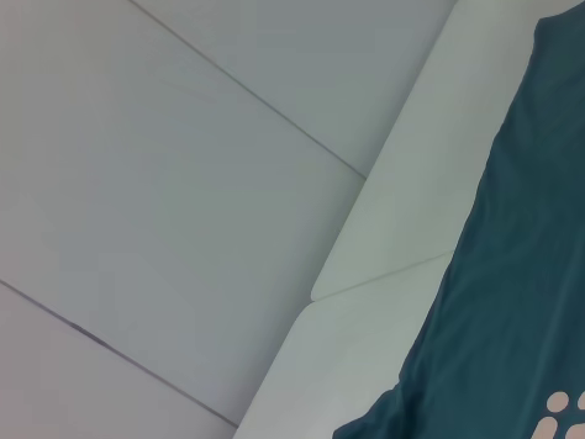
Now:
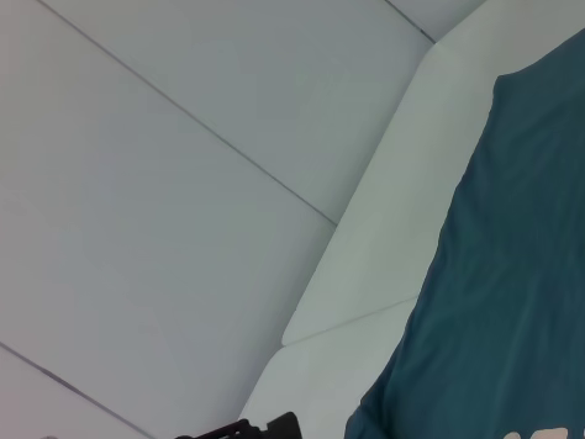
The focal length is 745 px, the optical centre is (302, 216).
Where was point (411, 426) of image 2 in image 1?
[449, 383]
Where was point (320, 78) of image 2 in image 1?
[349, 25]
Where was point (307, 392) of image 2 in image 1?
[339, 348]
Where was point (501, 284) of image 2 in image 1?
[545, 237]
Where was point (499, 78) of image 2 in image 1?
[540, 21]
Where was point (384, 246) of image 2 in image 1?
[417, 199]
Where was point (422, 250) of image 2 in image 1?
[458, 203]
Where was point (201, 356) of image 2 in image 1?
[230, 311]
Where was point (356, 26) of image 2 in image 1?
out of view
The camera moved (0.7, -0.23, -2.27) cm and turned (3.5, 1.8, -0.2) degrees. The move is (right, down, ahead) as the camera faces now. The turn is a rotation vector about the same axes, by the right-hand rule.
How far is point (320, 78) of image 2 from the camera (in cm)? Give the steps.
In image 1: (349, 25)
Lens distortion: small
With the camera's turn undone = (349, 25) rotated by (-3.5, -1.8, 0.2) degrees = (326, 73)
Parallax in x = 326 - 320 = 6 px, too small to triangulate
Depth: about 117.7 cm
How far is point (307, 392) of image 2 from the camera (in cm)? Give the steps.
In image 1: (339, 348)
Lens distortion: small
With the camera's turn undone = (339, 348) rotated by (-3.5, -1.8, 0.2) degrees = (315, 395)
Parallax in x = 315 - 307 = 8 px, too small to triangulate
Depth: about 79.7 cm
